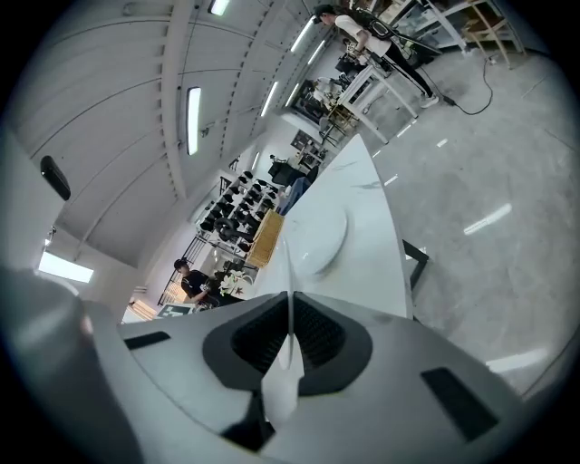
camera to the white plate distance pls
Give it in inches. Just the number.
11.6
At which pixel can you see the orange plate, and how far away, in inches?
Not in the image.
